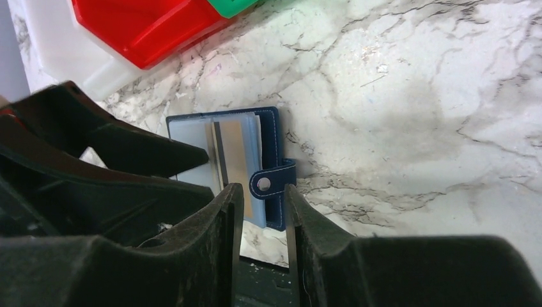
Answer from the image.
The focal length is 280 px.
Would you say the spot at pixel (264, 125) sits under 40 cm away from the camera? Yes or no?
=> Yes
Would you say the spot at pixel (275, 286) sits under 51 cm away from the camera? Yes or no?
=> Yes
Would you say the spot at pixel (281, 78) sits under 50 cm away from the camera? Yes or no?
=> Yes
Would you say the spot at pixel (337, 165) sits under 9 cm away from the camera? Yes or no?
=> No
